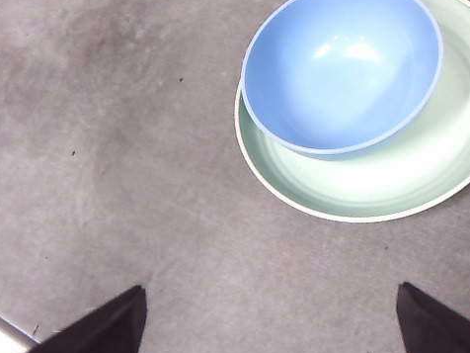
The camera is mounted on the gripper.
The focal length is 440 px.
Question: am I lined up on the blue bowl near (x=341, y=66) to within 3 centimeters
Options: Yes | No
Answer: No

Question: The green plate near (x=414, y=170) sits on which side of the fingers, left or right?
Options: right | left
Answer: right

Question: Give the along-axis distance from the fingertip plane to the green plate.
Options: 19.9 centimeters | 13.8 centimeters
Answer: 19.9 centimeters

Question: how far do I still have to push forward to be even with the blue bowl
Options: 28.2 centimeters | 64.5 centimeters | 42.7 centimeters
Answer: 28.2 centimeters

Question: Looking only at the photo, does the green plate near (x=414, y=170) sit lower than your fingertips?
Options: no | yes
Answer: no

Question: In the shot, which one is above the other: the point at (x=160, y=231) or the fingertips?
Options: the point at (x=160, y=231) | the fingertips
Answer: the point at (x=160, y=231)

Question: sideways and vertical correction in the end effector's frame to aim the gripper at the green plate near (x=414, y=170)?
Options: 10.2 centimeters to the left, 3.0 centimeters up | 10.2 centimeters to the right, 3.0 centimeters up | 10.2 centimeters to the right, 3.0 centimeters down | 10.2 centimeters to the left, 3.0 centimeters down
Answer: 10.2 centimeters to the right, 3.0 centimeters down

